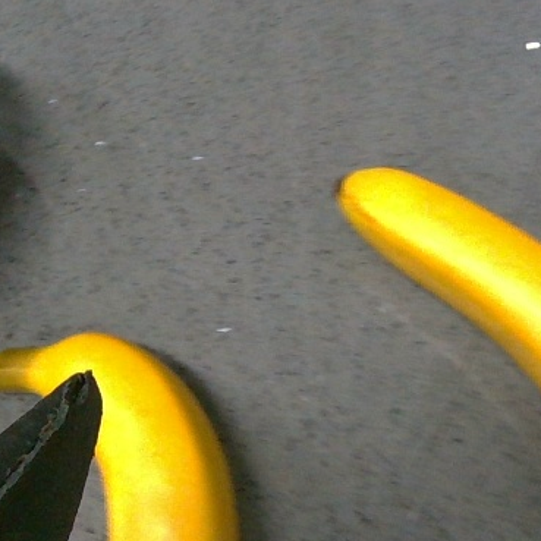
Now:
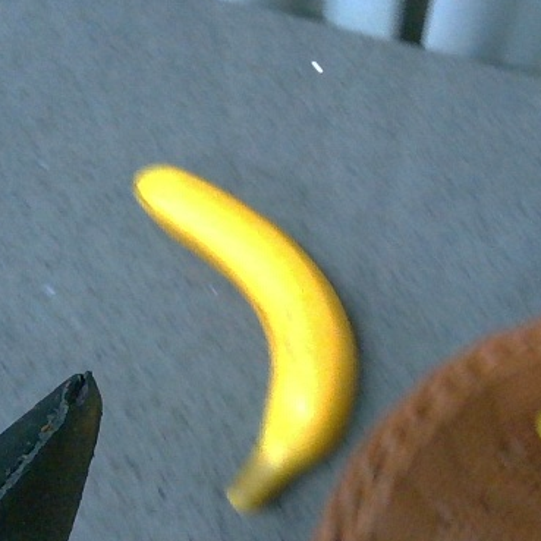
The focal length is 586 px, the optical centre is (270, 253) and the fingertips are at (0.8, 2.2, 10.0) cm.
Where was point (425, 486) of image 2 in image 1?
out of view
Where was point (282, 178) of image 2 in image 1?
[514, 183]
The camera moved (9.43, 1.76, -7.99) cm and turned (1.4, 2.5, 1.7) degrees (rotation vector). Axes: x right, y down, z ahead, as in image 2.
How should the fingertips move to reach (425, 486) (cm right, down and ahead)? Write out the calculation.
In image 1: out of view, so can't triangulate
Estimated depth ≈ 22.9 cm
Right of the camera = (x - centre x) * depth / focal length = (425 - 270) * 22.9 / 586 = 6.1 cm
Down from the camera = (y - centre y) * depth / focal length = (486 - 253) * 22.9 / 586 = 9.1 cm
From the fingertips = (right, down, depth) - fingertips = (6.1, 9.1, 22.9) - (0.8, 2.2, 10.0) = (5.3, 6.9, 12.9) cm
Between the fingers? no
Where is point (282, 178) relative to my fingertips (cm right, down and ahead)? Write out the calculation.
In image 1: (514, 183)
Lens distortion: small
With the camera's turn undone = (514, 183) rotated by (-1.4, -2.5, -1.7) degrees = (482, 192)
Disparity in x = 482 - 282 = 200 px
Pixels from centre = 482 - 270 = 212 px
Depth = (focal length * move right - pixels from centre * move ahead) / disparity = (586 * 9.43 - 212 * (-7.99)) / 200 = (5525.98 - (-1693.88)) / 200 = 7219.86 / 200 = 36.1 cm
Right of the camera = (x - centre x) * depth / focal length = (282 - 270) * 36.1 / 586 = 0.7 cm
Down from the camera = (y - centre y) * depth / focal length = (178 - 253) * 36.1 / 586 = -4.6 cm
From the fingertips = (right, down, depth) - fingertips = (0.7, -4.6, 36.1) - (0.8, 2.2, 10.0) = (-0.1, -6.8, 26.1) cm
Between the fingers? no
